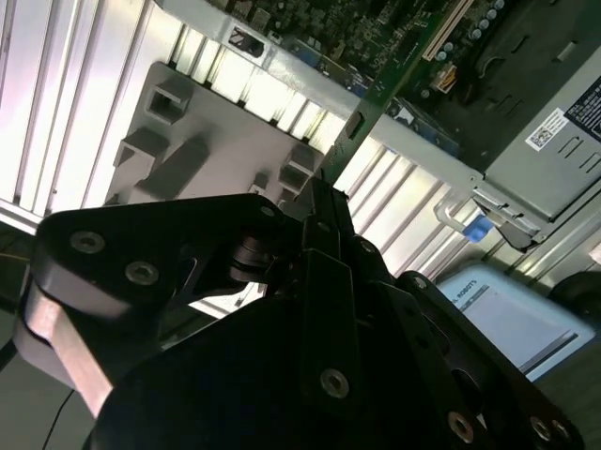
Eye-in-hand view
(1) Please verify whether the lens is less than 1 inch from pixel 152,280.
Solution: no
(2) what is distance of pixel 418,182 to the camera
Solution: Somewhere near 17 inches.
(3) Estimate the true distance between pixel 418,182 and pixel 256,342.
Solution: I'd say 15 inches.
